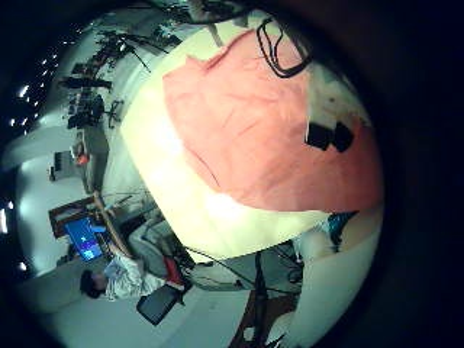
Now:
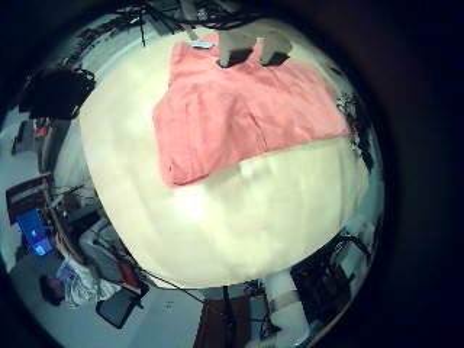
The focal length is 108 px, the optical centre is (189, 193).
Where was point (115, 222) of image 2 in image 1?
[159, 200]
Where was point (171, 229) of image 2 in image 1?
[198, 191]
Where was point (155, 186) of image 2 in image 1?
[183, 160]
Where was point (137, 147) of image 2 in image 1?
[167, 140]
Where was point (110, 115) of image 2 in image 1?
[146, 127]
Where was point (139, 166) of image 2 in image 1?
[171, 151]
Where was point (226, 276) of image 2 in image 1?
[255, 235]
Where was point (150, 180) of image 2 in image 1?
[179, 158]
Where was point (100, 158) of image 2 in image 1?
[145, 156]
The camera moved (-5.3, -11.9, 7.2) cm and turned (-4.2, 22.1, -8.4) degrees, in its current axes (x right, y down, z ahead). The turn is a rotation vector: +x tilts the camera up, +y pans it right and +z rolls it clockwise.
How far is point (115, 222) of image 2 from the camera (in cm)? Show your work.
Same point in image 1: (159, 200)
Lens distortion: too large to triangulate
Depth by eye ≈ 28.5 cm
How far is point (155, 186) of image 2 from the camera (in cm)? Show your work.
Same point in image 1: (183, 160)
Lens distortion: small
Without the rotation = (183, 160) rotated by (4.2, -22.1, 8.4) degrees = (144, 144)
Disparity in y = 144 − 186 = -42 px
Pixels from centre = 144 − 193 = -49 px
Depth = (focal length × move down − pixels from centre × move ahead) / disparity = (108 × (-11.9) − (-49) × 7.2) / (-42) = (-1285.2 − (-352.8)) / (-42) = -932.4 / (-42) = 22.2 cm
